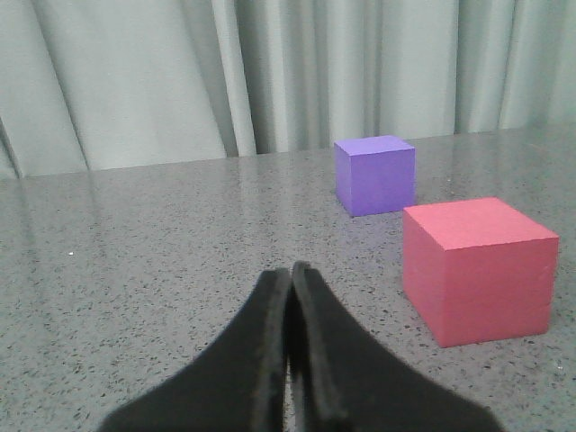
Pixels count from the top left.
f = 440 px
Which would the camera see as farther away: the spot at (540,418) or the spot at (403,296)?
The spot at (403,296)

depth of the spot at (78,384)
Measure in centimeters.
~23.4cm

How far apart are the spot at (540,418) and the spot at (78,384) in real space, point to point (centimeters)?
~22.3cm

In the actual world, the spot at (418,207) is how far from the spot at (369,157) (centimeters)?
~12.8cm

